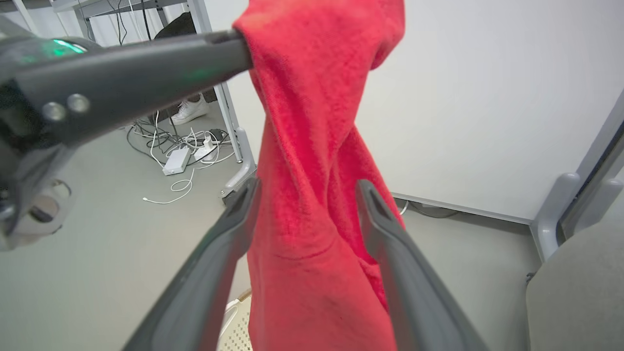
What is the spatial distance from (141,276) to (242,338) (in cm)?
44.1

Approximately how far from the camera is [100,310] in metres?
0.629

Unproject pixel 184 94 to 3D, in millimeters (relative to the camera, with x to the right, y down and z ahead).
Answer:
(-37, -24, 70)

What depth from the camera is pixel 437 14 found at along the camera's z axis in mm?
456

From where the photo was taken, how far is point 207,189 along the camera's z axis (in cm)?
101.2

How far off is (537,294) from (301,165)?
54.1cm

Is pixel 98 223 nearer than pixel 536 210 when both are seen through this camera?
No

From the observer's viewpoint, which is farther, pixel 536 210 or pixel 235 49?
pixel 536 210

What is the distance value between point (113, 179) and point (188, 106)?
727mm

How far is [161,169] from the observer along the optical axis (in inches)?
47.20

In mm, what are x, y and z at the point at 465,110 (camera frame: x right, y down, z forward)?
(356, -146, 532)

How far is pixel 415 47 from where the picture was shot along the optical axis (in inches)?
19.91

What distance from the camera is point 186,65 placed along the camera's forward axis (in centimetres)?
6.7

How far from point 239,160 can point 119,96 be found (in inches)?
44.66

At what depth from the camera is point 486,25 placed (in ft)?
1.414

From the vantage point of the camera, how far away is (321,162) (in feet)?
0.318

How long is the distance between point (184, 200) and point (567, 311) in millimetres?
1103

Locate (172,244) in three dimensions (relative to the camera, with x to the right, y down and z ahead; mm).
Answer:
(-454, 233, 787)

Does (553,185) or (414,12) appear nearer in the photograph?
(414,12)

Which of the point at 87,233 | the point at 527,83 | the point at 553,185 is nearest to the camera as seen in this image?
the point at 527,83

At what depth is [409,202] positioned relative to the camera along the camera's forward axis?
0.813m

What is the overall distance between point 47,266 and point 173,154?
0.669m

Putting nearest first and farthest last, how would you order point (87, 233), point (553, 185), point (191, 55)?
point (191, 55), point (553, 185), point (87, 233)
